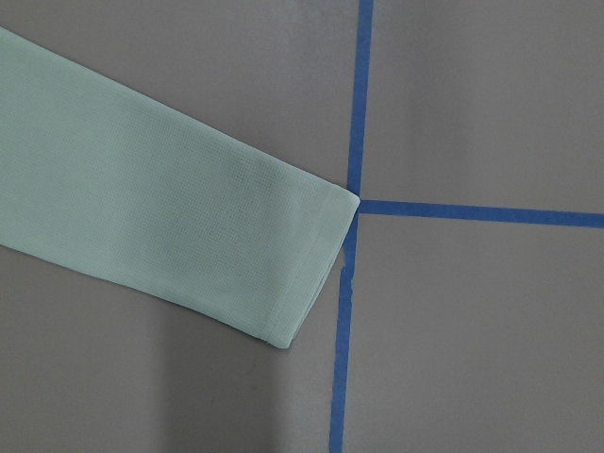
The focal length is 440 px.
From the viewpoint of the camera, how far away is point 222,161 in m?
0.32

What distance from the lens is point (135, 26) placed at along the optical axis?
1.045ft

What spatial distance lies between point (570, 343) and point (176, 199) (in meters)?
0.31

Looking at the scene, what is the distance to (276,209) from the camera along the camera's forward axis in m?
0.32

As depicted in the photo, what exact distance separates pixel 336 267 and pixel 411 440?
140 mm

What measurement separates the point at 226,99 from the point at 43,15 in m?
0.15

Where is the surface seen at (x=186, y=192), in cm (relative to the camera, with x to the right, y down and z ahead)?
(-8.6, -2.4, 32.1)

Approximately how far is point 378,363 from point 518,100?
214 mm

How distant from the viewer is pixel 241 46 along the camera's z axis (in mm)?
316

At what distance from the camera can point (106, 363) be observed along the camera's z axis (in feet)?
1.08

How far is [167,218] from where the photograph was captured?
0.32m

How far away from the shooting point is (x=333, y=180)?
1.041ft

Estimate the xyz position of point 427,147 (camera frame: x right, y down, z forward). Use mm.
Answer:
(89, -56, 313)

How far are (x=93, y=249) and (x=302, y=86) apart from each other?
0.641ft

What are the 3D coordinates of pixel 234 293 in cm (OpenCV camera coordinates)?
(-5.1, 5.0, 32.1)

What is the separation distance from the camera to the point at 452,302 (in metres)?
0.32

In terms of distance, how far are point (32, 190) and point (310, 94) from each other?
0.718 ft

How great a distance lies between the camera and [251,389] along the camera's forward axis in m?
0.33
